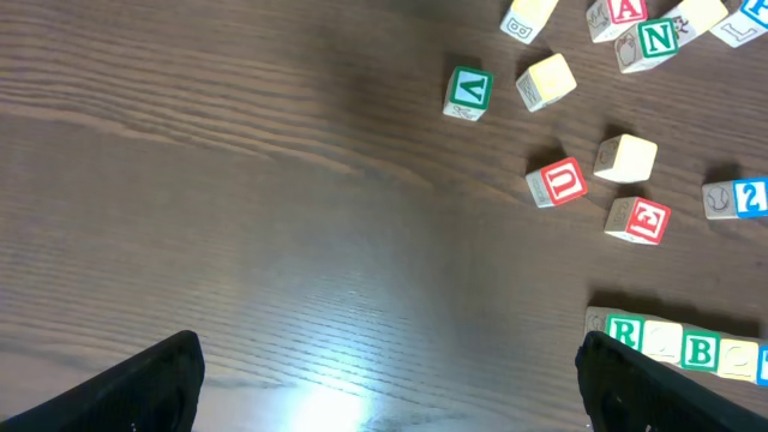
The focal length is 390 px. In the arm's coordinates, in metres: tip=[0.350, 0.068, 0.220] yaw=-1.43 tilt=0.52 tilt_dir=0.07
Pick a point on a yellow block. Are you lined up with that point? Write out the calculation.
Yellow block: pixel (737, 365)
Spot straight below the gripper: (375, 274)
Offset right in the image ≈ 0.279 m
Offset up in the image ≈ -0.066 m
Image right, in the arm's axes = (cos(yaw), sin(yaw)) = (cos(-1.43), sin(-1.43)) = (0.140, -0.990)
Image up, in the arm's axes = (-sin(yaw), cos(yaw)) = (0.990, 0.140)
Move = offset right * image right + offset up * image up = 0.279 * (0.140, -0.990) + (-0.066) * (0.990, 0.140) = (-0.026, -0.285) m
New position = tip + move = (0.350, 0.068) + (-0.026, -0.285) = (0.324, -0.217) m
Distance to move = sqrt((-0.026)^2 + (-0.285)^2) = 0.286 m
Lined up (within 0.02 m)? 0.286 >= 0.02, so no
